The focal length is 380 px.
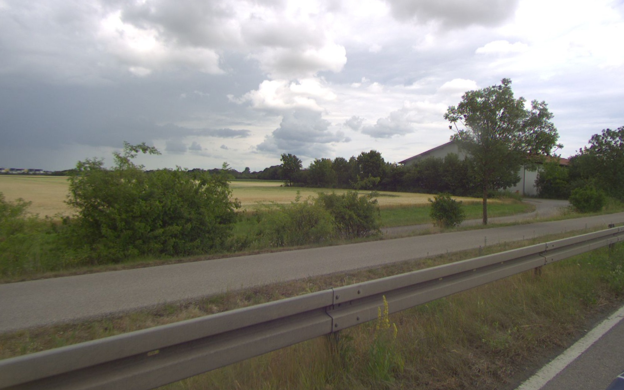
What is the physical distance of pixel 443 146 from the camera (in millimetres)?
73869

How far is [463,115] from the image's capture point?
1773 centimetres

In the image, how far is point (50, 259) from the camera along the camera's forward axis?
776 cm

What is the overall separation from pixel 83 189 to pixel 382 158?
66762mm

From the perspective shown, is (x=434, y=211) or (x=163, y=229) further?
(x=434, y=211)

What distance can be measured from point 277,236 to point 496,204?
35206 millimetres

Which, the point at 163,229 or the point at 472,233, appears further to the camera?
the point at 472,233

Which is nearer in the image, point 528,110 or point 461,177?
point 528,110

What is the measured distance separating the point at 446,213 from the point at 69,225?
13940 millimetres

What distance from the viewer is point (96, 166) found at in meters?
8.74

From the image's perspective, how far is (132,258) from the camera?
25.9 feet

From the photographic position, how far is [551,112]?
1690cm

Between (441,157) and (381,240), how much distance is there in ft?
176

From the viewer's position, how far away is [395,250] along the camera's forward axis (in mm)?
9300

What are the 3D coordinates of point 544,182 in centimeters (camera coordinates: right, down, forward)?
(3783, -193, 5980)

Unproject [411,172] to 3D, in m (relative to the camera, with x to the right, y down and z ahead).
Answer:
(17.41, -3.77, 65.16)

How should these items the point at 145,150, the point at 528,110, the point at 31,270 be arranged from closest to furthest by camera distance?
the point at 31,270, the point at 145,150, the point at 528,110

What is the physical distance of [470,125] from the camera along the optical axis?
62.8 feet

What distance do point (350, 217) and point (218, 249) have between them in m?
5.64

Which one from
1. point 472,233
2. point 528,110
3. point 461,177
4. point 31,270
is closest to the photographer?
point 31,270

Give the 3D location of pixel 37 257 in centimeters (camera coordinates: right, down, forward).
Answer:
(-558, 122, 796)

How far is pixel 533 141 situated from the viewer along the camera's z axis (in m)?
16.9

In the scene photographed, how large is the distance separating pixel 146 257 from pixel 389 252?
5.43 meters
